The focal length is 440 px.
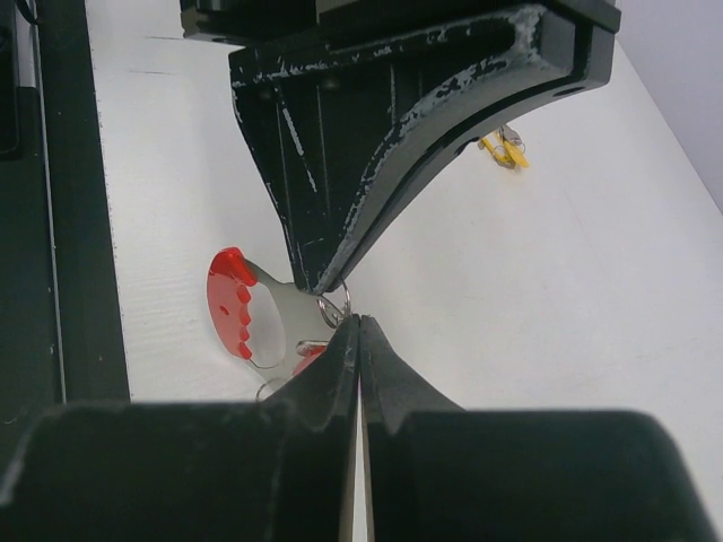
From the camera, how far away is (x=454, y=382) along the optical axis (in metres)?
0.351

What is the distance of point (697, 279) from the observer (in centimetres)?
49.8

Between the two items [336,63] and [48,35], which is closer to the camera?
[336,63]

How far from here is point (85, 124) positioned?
0.336m

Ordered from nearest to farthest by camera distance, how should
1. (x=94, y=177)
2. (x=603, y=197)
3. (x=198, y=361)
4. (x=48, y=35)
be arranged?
(x=198, y=361)
(x=94, y=177)
(x=48, y=35)
(x=603, y=197)

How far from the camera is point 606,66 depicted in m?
0.110

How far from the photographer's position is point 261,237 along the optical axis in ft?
1.131

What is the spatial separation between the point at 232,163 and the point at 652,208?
48.1 centimetres

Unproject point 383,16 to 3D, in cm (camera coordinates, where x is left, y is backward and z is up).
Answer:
(-0.4, -9.0, 5.4)

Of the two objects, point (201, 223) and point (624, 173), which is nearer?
point (201, 223)

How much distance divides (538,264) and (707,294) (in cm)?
23.2

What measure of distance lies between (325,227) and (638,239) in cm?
47.2

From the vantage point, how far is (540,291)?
415 millimetres

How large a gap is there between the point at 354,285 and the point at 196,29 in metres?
0.251

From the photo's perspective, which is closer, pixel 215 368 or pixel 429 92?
pixel 429 92

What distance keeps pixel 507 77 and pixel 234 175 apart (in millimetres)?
303

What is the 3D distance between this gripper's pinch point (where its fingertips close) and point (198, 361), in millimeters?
186

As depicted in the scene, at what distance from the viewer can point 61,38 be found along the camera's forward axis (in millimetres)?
357

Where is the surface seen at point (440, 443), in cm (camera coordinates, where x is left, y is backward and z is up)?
(-0.6, -3.2, -1.2)

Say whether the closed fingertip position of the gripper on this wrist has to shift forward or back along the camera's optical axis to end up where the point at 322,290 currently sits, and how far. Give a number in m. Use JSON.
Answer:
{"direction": "forward", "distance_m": 0.019}

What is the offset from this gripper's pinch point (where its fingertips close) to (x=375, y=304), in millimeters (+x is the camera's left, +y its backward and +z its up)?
(-12, -205, -4)

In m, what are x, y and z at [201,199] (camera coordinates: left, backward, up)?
(0.125, -0.342, 0.060)

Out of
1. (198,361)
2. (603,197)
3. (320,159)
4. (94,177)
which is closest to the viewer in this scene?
(320,159)

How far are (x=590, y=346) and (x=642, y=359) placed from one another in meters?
0.062

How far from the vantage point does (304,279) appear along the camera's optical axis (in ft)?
0.553

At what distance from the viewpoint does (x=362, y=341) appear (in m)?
0.118

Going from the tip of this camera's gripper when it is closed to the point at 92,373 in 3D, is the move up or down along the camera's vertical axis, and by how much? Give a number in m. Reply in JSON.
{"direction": "down", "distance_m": 0.043}
